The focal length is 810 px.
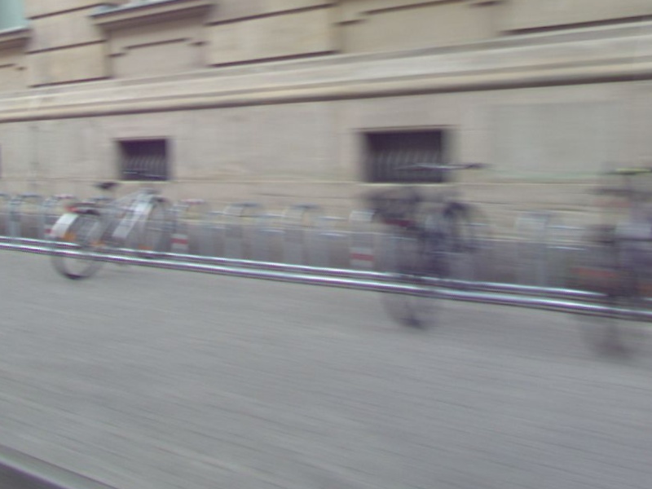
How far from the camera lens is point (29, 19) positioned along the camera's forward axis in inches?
415

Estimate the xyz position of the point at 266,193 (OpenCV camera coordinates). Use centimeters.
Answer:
(-63, -51, 836)

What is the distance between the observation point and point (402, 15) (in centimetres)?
769

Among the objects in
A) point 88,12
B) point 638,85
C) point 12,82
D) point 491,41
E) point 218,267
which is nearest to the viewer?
point 638,85

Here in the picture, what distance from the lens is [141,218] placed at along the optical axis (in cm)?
842

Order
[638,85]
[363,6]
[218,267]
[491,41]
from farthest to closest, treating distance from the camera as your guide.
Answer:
[218,267]
[363,6]
[491,41]
[638,85]

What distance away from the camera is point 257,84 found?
332 inches

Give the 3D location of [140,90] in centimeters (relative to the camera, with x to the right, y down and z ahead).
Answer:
(-220, -176, 935)

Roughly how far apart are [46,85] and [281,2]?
3999 millimetres

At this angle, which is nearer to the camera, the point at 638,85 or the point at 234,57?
the point at 638,85

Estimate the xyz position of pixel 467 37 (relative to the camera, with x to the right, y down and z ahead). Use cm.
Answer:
(123, -179, 739)

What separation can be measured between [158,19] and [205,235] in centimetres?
257

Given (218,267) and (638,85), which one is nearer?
(638,85)

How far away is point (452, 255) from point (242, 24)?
145 inches

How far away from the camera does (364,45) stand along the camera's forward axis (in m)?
7.95

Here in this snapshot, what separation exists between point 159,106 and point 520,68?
4055 millimetres

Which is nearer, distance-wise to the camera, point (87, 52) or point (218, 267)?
point (218, 267)

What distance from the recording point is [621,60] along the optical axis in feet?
21.4

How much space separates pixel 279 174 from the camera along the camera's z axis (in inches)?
325

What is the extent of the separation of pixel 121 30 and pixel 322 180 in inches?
139

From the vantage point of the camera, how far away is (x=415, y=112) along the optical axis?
7376mm

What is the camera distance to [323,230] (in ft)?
25.5

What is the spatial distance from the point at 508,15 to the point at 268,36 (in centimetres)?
252
